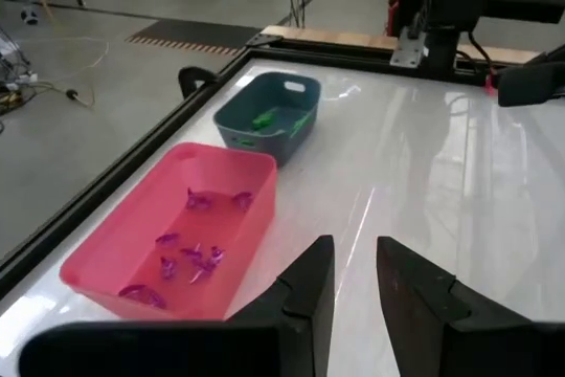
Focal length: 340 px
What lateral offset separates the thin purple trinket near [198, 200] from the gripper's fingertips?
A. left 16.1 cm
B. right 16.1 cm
A.
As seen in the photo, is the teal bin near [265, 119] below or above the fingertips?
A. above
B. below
A.
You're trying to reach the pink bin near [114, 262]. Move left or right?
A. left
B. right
A.
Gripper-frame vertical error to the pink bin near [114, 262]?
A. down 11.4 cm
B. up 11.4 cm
A.
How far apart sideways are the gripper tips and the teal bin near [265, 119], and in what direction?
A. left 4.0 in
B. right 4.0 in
A.
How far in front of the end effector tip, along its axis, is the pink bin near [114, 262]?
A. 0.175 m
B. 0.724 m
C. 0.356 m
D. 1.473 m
A.
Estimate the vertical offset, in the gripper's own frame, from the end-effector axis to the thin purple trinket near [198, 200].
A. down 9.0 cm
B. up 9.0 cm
A.
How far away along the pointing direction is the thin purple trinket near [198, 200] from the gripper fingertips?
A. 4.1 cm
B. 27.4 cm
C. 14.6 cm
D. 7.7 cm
B.
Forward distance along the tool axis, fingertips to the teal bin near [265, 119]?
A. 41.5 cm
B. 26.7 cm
A.
